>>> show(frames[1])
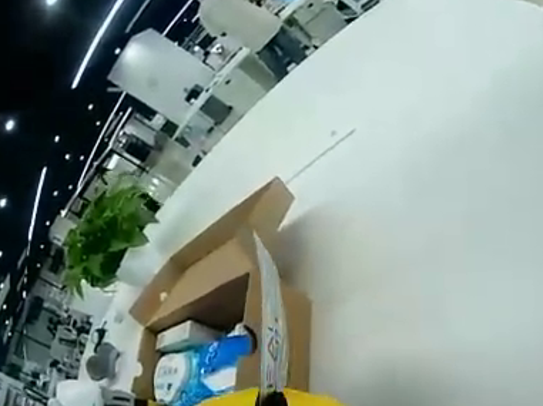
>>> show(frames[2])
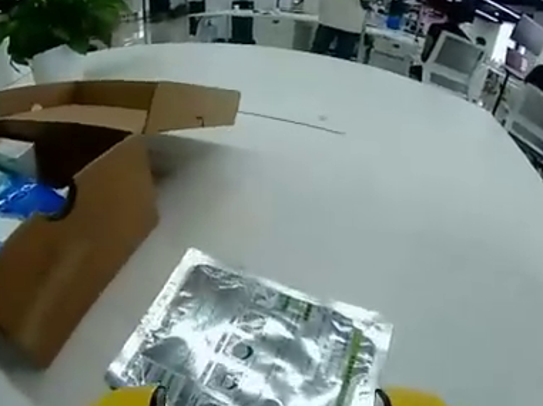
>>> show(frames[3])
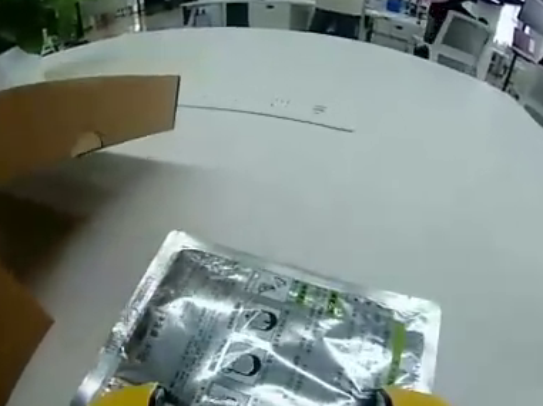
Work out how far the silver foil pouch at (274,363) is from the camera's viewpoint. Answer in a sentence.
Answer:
The silver foil pouch at (274,363) is at a depth of 0.12m.
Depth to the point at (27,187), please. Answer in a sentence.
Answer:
The point at (27,187) appears at a camera distance of 0.22m.
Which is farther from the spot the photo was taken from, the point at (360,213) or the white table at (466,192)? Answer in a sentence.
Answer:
Of the point at (360,213) and the white table at (466,192), the one sitting further away is the white table at (466,192).
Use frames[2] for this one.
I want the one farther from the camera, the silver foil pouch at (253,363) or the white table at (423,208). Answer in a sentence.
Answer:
Comparing how far the silver foil pouch at (253,363) and the white table at (423,208) are from the camera, the farther is the white table.
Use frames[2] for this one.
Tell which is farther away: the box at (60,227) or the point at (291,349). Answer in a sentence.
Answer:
Of the box at (60,227) and the point at (291,349), the more remote from the camera is the point at (291,349).
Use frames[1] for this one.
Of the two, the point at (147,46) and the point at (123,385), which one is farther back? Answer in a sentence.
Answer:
Between the point at (147,46) and the point at (123,385), the greater distance from the camera belongs to the point at (147,46).
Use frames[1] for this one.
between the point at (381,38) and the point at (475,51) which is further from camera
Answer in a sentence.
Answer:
Ranking the point at (381,38) and the point at (475,51) by depth, the farther comes out as the point at (381,38).
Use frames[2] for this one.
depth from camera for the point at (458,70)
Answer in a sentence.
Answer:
The estimated depth of the point at (458,70) from the camera is 1.69m.
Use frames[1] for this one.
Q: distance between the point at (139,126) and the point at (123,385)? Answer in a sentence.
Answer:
The real-world distance between the point at (139,126) and the point at (123,385) is approximately 5.75m.
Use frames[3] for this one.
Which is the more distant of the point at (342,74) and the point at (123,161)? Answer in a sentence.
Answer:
Of the point at (342,74) and the point at (123,161), the one farther from the camera is the point at (342,74).
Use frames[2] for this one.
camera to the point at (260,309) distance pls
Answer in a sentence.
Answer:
The distance from the camera to the point at (260,309) is 0.19m.
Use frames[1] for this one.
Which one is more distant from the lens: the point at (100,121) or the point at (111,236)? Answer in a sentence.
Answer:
Of the point at (100,121) and the point at (111,236), the one sitting further away is the point at (100,121).
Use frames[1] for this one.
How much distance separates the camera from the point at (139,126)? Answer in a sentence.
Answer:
In camera coordinates, the point at (139,126) has a depth of 5.50m.
